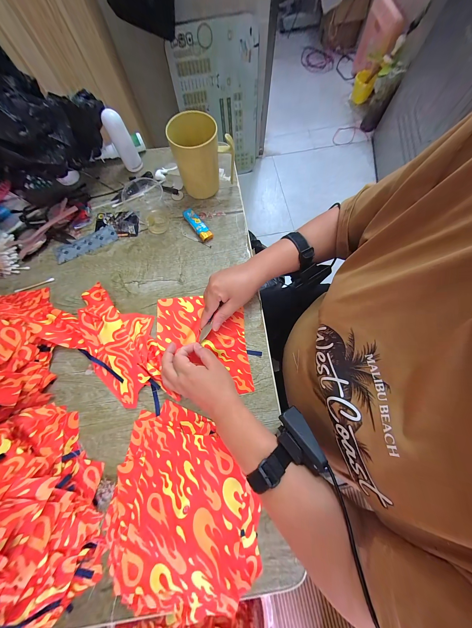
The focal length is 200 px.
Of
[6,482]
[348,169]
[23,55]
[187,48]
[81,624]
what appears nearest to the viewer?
[6,482]

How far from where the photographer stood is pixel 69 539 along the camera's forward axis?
25.6 centimetres

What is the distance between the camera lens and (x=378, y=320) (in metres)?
0.194

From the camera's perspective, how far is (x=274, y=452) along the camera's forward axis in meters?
0.243

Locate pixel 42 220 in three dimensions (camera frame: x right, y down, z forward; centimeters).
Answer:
(-38.5, -18.6, 39.8)

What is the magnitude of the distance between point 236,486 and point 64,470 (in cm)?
25.0

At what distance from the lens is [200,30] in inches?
31.87

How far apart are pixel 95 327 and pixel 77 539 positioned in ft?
0.927

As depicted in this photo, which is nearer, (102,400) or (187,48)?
(102,400)

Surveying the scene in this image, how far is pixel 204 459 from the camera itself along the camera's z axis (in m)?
0.290

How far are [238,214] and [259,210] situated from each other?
964 mm

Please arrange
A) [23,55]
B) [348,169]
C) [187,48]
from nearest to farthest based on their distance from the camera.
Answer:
[23,55], [187,48], [348,169]

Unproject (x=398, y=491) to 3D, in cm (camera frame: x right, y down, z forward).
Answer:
(12.9, 14.2, 15.9)

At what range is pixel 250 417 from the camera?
0.893ft

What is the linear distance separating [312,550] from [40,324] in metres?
0.479

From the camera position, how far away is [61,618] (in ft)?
0.843

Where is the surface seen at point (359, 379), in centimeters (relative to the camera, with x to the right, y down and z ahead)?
(13.0, 6.9, 21.0)

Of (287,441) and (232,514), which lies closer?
(287,441)

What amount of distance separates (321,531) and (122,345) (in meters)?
0.335

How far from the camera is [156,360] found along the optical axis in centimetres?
33.6

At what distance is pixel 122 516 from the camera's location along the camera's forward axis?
0.275 m

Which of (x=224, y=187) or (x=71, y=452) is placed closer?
(x=71, y=452)

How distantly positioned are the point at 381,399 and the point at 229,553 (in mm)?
279
